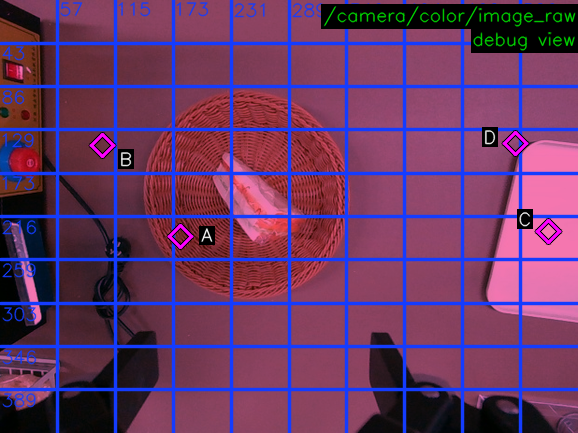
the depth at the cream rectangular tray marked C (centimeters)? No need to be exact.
approx. 53 centimeters

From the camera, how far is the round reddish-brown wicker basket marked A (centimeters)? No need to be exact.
approx. 55 centimeters

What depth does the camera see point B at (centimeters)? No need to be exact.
approx. 57 centimeters

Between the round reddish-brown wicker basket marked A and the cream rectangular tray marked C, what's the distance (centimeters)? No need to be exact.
approx. 55 centimeters

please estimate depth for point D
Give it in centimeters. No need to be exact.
approx. 52 centimeters

